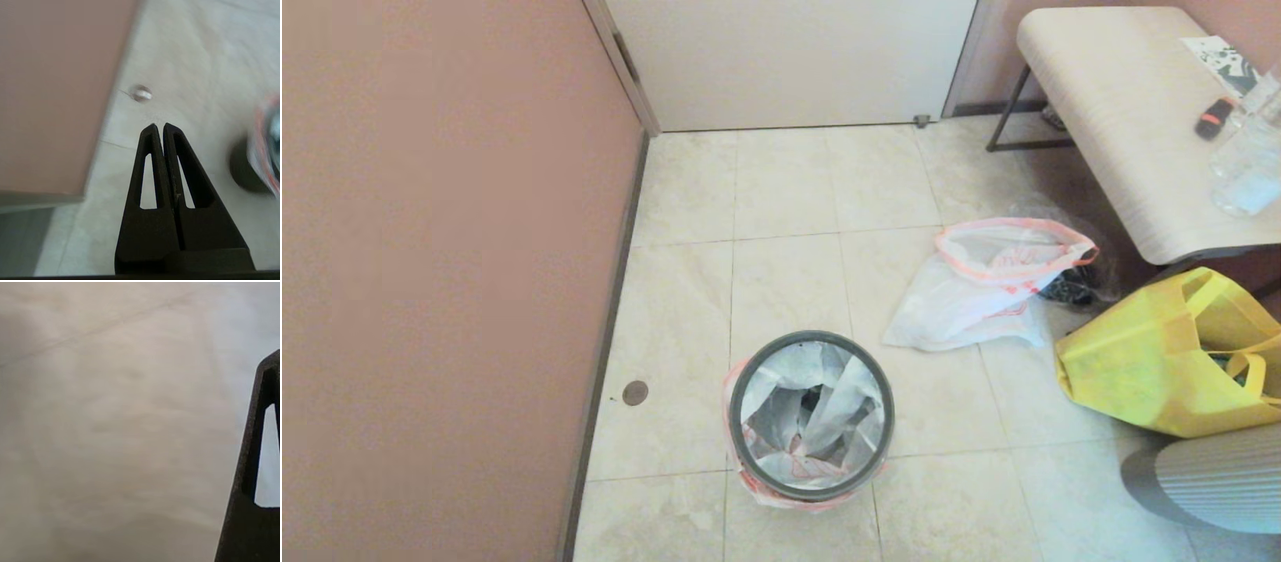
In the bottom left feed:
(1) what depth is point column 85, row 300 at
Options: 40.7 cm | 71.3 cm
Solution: 71.3 cm
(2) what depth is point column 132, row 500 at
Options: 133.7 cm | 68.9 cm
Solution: 68.9 cm
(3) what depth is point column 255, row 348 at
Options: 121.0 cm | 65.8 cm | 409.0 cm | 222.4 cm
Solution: 65.8 cm
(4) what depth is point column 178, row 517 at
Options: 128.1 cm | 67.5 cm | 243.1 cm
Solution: 67.5 cm
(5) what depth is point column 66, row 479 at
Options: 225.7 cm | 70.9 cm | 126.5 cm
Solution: 70.9 cm
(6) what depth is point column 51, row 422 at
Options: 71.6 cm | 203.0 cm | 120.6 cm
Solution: 71.6 cm
